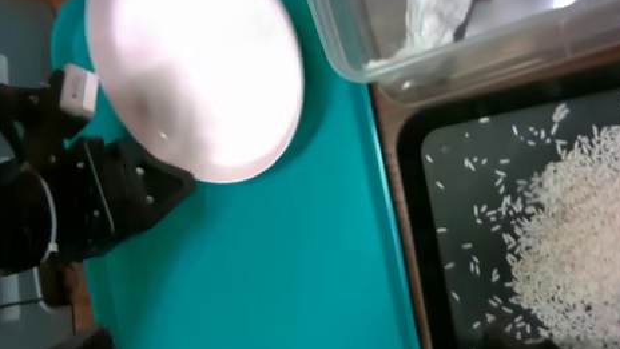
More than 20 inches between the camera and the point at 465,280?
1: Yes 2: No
2: No
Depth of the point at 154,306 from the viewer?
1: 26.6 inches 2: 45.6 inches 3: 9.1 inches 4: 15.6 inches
4: 15.6 inches
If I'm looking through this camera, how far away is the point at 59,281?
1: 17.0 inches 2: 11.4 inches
1: 17.0 inches
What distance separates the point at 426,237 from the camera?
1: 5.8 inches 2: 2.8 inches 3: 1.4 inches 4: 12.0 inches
4: 12.0 inches
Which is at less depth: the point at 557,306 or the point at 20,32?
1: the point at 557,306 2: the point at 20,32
1: the point at 557,306
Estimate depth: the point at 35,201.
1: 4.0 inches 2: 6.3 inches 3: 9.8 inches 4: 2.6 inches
3: 9.8 inches
